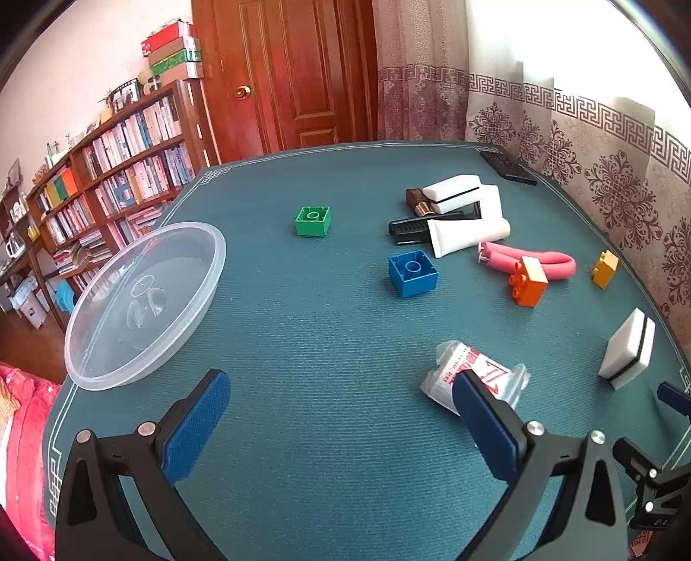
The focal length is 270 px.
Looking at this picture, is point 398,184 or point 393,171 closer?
point 398,184

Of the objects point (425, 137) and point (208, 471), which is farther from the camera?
point (425, 137)

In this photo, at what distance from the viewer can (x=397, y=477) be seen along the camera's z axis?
4.82 inches

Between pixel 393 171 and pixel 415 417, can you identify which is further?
pixel 393 171

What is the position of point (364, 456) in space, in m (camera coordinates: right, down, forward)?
(0.014, 0.094, 0.134)

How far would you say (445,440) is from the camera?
134mm

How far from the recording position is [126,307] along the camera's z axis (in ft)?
0.78

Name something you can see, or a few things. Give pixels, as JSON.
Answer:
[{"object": "clear bowl", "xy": [143, 302]}]

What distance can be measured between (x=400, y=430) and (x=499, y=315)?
125 millimetres

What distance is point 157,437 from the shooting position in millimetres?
58

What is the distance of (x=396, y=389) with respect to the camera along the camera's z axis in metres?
0.16

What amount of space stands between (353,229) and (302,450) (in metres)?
0.23

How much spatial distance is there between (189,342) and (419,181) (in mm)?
373

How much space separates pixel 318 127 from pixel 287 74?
1.020 ft

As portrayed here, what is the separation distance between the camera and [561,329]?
171 mm

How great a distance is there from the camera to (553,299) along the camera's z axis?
0.19m

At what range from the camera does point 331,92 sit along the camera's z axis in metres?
0.94

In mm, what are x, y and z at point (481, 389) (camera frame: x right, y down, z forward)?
(54, 36, 86)
